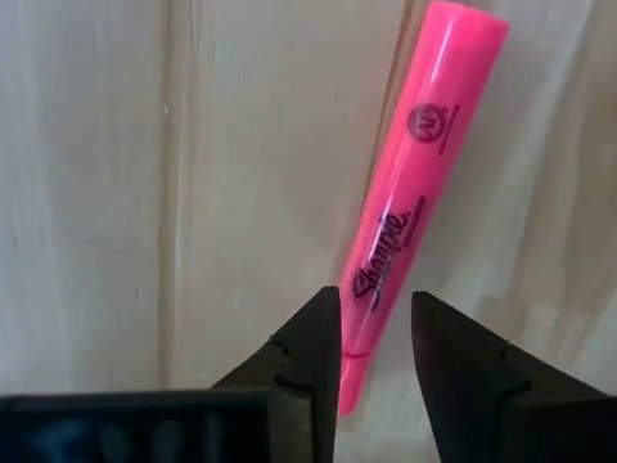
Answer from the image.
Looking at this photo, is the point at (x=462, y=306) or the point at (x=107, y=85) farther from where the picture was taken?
the point at (x=462, y=306)

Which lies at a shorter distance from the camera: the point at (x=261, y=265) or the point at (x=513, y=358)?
the point at (x=513, y=358)

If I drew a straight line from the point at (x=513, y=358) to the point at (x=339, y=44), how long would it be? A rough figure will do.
8 centimetres

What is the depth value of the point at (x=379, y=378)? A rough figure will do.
15 centimetres

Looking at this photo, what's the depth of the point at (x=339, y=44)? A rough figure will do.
10 centimetres

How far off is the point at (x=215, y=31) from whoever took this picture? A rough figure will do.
10 centimetres

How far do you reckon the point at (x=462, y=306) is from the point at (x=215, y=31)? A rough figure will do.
11 centimetres

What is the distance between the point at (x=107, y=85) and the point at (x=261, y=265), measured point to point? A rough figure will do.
6 centimetres

